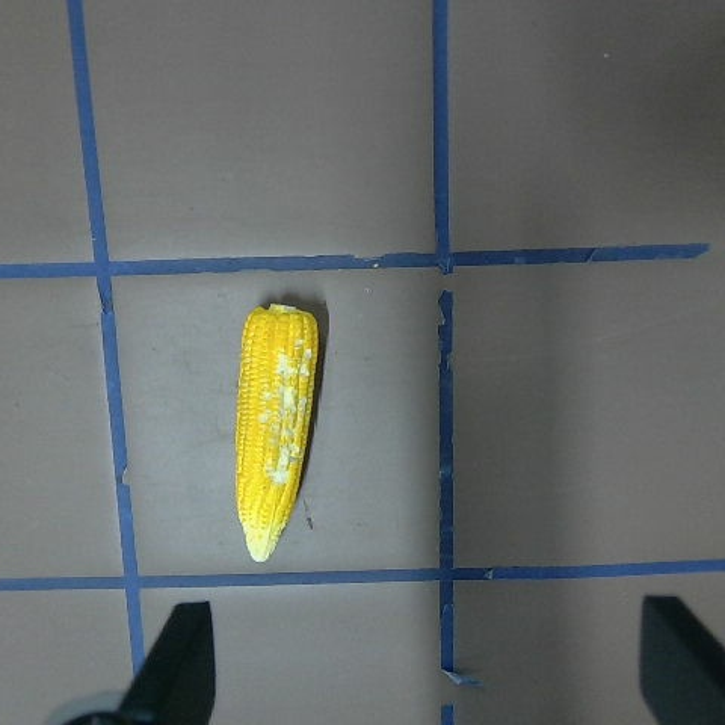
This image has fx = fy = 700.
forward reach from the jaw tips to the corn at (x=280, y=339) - 305 mm
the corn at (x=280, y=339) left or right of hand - left
